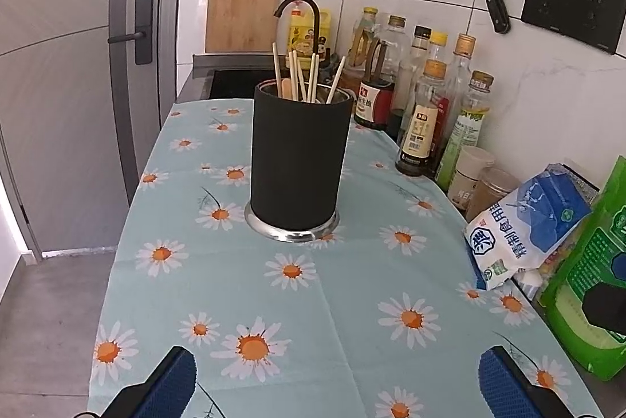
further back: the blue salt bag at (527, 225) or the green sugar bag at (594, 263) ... blue salt bag
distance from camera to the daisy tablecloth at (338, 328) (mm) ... 326
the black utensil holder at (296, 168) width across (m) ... 0.101
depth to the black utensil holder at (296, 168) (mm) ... 362
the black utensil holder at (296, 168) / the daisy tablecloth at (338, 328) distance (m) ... 0.169
